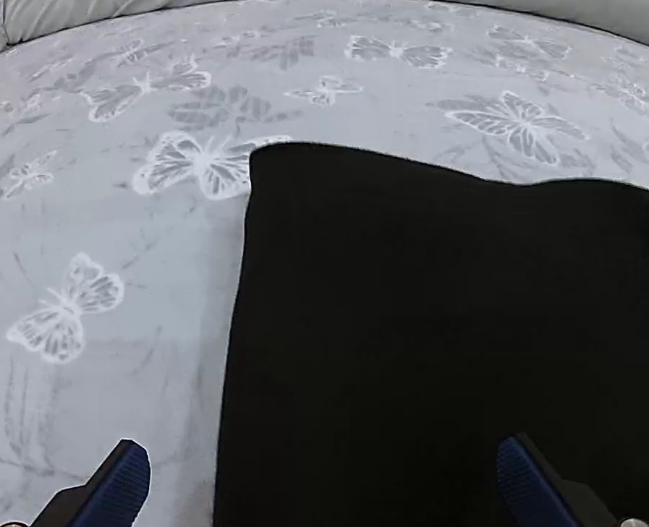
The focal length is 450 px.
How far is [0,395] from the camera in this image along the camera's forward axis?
0.597 ft

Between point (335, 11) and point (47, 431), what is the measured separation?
0.71m

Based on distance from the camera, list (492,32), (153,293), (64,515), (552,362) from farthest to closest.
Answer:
(492,32), (153,293), (552,362), (64,515)

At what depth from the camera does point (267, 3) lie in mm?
735

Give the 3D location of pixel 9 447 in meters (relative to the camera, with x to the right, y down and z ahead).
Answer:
(-0.153, 0.084, 0.162)

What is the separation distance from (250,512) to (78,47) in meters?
0.83

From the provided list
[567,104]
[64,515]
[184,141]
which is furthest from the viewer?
[567,104]

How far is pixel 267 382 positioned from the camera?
151mm

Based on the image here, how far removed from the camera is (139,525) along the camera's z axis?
0.469ft

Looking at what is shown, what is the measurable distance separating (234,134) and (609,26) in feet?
2.99

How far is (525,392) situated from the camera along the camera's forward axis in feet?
0.44

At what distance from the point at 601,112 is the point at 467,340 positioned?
1.378ft

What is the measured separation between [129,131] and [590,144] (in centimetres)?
42.2

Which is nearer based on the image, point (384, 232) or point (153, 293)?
point (384, 232)

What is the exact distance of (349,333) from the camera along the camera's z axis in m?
0.16

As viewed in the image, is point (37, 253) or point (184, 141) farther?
point (184, 141)

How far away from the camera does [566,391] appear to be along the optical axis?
134 millimetres

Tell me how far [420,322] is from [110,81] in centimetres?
50.9

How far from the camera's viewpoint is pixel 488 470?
0.392 ft

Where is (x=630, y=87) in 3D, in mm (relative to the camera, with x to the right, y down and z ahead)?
(434, -265, 492)

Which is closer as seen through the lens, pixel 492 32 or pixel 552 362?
pixel 552 362

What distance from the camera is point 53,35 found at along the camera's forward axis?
77.8 cm

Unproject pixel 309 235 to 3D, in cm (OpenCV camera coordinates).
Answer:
(-0.6, -1.2, 19.0)
